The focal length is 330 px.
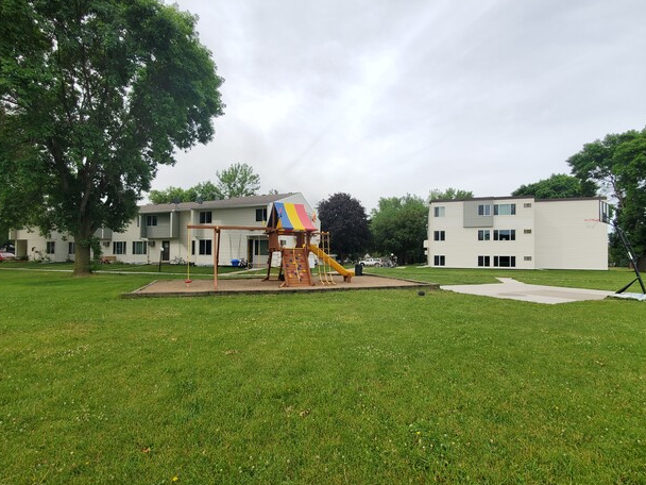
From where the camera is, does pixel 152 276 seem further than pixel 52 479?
Yes

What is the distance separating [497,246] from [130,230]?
42.0 metres

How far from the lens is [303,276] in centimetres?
1529

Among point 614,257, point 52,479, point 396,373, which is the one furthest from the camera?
point 614,257

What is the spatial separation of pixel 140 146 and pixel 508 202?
119ft

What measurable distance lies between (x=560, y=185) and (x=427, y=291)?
49.5 metres

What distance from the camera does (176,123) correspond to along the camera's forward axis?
18666 mm

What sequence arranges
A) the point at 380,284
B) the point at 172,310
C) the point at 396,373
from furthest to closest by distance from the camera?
the point at 380,284
the point at 172,310
the point at 396,373

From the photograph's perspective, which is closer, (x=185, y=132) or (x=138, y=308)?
(x=138, y=308)

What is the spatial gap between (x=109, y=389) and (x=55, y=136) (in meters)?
20.5

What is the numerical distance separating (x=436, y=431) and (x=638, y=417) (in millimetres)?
2210

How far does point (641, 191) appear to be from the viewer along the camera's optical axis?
3740cm

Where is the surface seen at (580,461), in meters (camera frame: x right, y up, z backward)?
(2.09, -1.78, -2.67)

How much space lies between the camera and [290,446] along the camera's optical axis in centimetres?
281

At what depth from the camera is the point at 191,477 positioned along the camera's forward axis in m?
2.42

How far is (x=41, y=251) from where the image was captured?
43695 millimetres

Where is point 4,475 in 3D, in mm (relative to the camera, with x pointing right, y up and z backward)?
(-2399, -1760, -2389)

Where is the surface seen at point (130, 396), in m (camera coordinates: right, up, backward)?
(-2.23, -1.78, -3.70)

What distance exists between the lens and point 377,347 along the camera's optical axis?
18.5 ft

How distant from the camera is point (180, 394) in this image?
12.4ft

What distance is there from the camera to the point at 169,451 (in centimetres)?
271

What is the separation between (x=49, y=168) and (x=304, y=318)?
66.7 ft
